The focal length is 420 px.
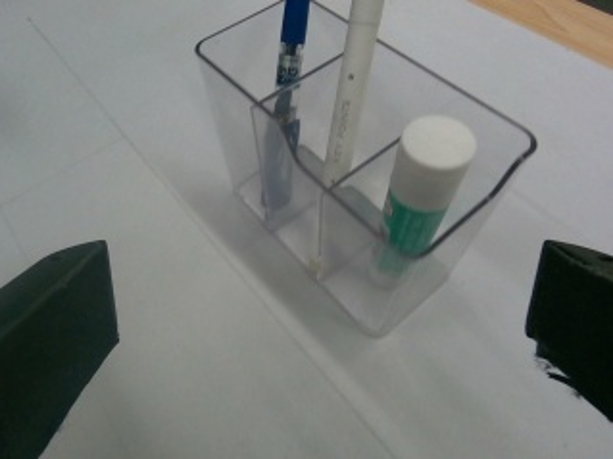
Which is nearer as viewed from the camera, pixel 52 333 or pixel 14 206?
pixel 52 333

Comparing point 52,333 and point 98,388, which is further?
point 98,388

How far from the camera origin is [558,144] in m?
0.276

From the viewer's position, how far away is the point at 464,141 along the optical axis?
147 millimetres

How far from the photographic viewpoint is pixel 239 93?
0.161 m

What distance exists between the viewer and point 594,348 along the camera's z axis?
7.7cm

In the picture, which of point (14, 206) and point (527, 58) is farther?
point (527, 58)

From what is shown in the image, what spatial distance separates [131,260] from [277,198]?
0.100 m

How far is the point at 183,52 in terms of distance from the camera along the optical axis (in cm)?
33.3

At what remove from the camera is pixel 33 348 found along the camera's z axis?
6.2 cm

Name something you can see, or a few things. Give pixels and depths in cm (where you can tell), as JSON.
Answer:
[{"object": "clear organizer", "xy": [375, 162]}, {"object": "white pen", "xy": [350, 98], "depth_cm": 18.0}, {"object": "blue pen", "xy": [289, 72]}, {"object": "glue stick", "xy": [417, 187], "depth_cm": 14.9}]

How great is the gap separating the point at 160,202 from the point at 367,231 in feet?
0.523

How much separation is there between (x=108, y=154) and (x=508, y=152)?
243 mm

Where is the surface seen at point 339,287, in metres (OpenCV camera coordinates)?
(0.015, 0.028, 0.202)

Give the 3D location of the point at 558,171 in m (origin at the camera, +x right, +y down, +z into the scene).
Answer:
(0.154, -0.035, 0.264)

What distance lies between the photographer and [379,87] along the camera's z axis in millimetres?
187

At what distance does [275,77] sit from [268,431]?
17.2 cm

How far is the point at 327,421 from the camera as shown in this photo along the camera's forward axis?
19.1 centimetres
